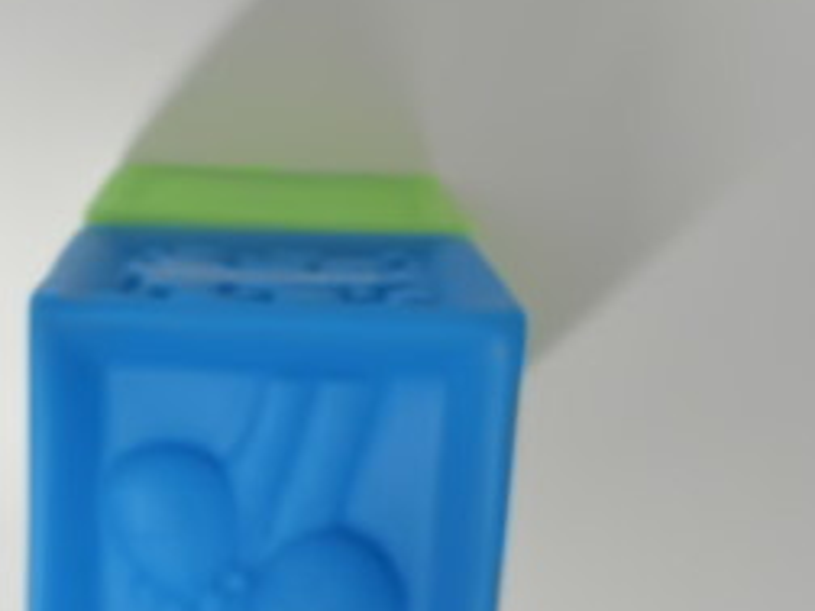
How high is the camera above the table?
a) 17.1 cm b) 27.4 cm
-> b)
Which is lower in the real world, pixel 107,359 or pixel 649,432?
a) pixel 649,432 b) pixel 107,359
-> a)
